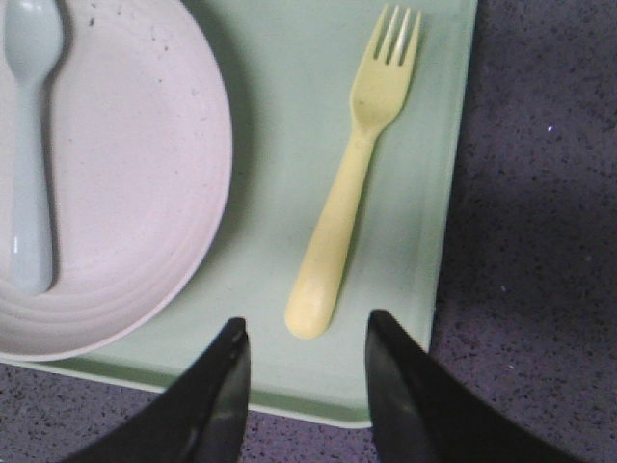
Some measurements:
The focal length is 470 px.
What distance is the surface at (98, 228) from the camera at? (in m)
0.242 m
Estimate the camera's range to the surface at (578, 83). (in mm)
222 mm
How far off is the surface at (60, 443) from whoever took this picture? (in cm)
25.2 cm
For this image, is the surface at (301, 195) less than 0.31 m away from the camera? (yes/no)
Yes
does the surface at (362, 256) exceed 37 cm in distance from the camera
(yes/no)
No
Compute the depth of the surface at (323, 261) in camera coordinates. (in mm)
227 mm
